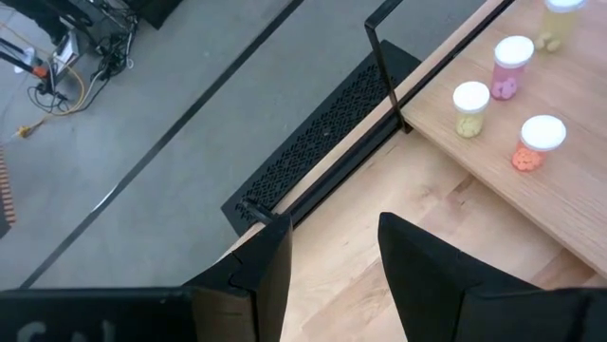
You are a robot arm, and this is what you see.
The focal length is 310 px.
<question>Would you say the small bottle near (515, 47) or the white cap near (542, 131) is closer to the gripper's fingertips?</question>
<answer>white cap</answer>
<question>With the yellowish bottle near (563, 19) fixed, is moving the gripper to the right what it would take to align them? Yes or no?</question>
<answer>Yes.</answer>
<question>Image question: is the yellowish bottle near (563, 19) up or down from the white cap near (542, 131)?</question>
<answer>up</answer>
